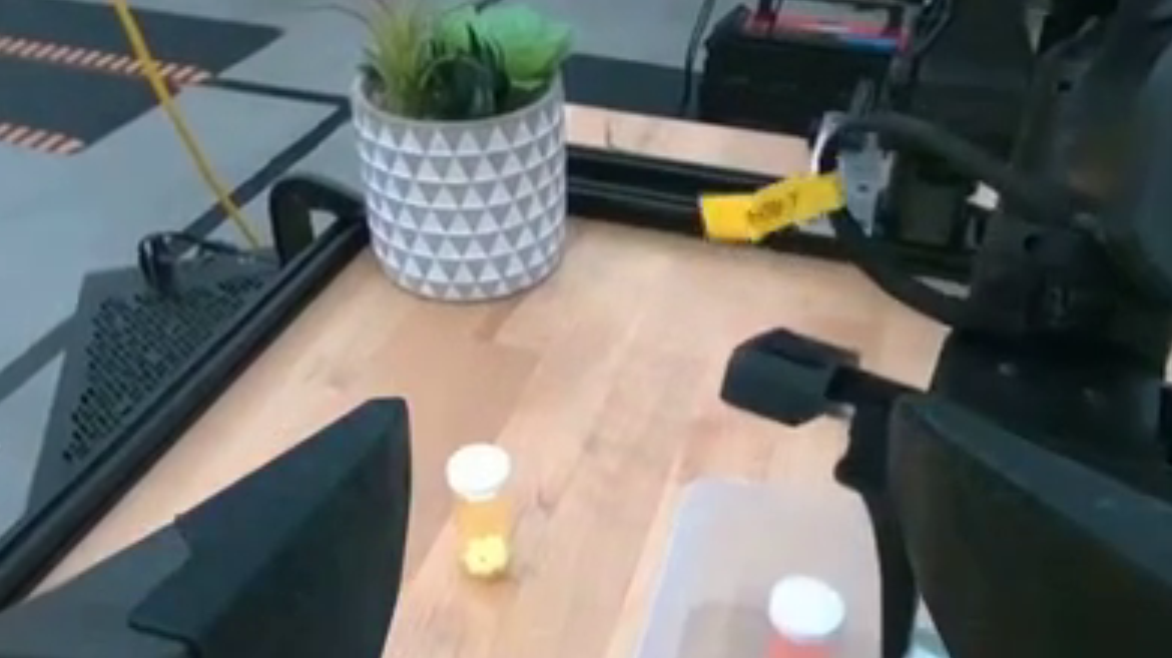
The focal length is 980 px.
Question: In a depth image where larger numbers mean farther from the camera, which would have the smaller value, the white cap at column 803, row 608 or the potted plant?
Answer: The white cap

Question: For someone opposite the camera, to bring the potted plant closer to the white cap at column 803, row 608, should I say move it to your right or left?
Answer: Left

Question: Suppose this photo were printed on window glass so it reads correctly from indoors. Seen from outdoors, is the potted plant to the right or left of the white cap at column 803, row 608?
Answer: Right

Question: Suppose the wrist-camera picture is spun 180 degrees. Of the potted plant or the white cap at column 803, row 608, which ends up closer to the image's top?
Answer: The white cap

